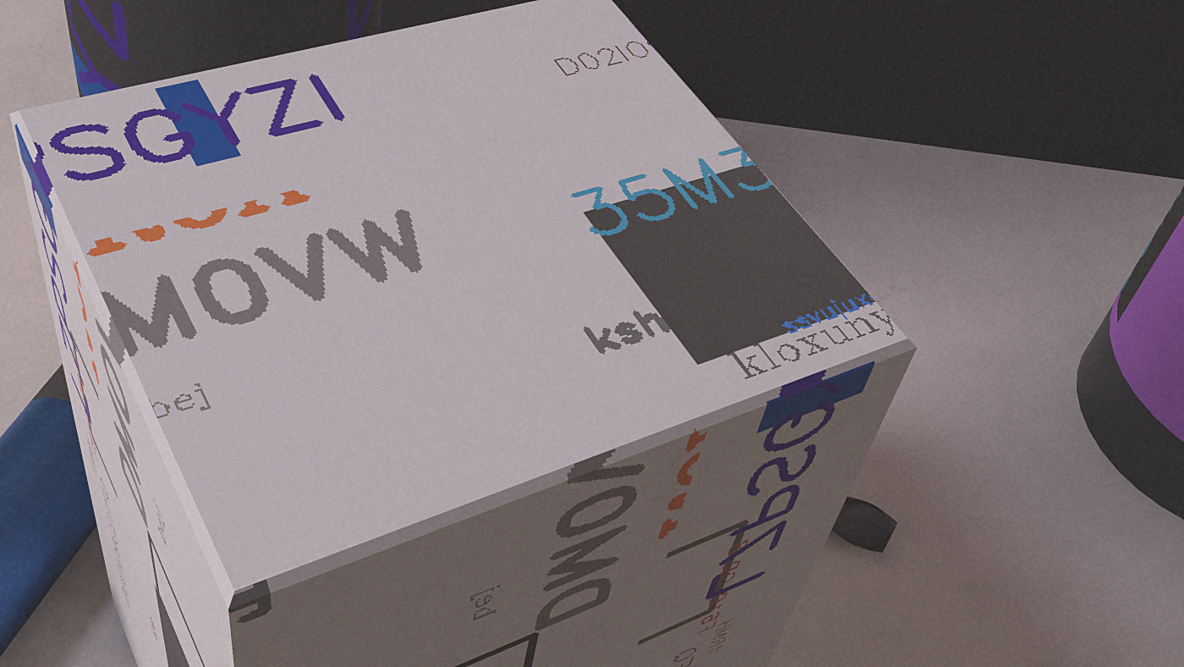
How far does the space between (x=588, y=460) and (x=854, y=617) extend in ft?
0.375

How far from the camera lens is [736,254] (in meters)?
0.134

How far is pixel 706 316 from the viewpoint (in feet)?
0.420

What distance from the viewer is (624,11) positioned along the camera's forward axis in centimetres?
27.6

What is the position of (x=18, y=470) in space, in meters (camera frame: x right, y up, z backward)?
(-0.078, -0.019, -0.192)

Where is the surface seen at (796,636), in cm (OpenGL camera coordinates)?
(3.1, -4.6, -21.3)

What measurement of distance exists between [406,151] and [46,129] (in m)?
0.034

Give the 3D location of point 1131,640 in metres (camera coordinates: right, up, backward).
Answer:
(0.085, -0.048, -0.221)

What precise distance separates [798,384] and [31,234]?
16.9 centimetres

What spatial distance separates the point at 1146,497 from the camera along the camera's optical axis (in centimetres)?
24.1

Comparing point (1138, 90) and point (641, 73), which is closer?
point (641, 73)

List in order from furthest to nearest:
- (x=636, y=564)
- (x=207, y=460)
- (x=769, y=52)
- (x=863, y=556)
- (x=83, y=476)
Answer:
(x=769, y=52)
(x=863, y=556)
(x=83, y=476)
(x=636, y=564)
(x=207, y=460)

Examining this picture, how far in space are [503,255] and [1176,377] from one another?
14.2cm

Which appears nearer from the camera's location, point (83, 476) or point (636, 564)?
point (636, 564)

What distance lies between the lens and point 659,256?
132 mm

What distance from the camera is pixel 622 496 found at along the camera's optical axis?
0.398 feet

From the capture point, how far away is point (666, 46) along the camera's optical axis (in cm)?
28.1

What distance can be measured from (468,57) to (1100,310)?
0.549 feet

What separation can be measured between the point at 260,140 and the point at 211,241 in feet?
0.047

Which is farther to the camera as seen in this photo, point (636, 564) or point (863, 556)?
point (863, 556)

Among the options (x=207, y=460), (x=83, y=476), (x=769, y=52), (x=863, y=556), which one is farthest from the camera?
(x=769, y=52)

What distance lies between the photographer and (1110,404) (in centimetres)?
24.3

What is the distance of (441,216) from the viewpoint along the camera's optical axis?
13.2cm
